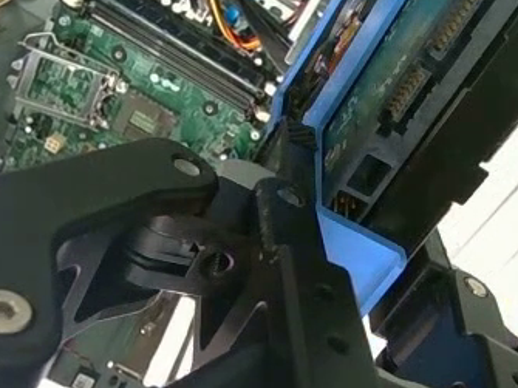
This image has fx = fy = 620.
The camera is 44 cm above the table.
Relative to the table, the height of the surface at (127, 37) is 2 cm.
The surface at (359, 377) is 39 cm above the table.
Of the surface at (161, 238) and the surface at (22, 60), the surface at (22, 60) is lower.
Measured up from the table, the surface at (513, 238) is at 0 cm.
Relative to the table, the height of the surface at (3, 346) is 40 cm.
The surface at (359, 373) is 38 cm above the table.
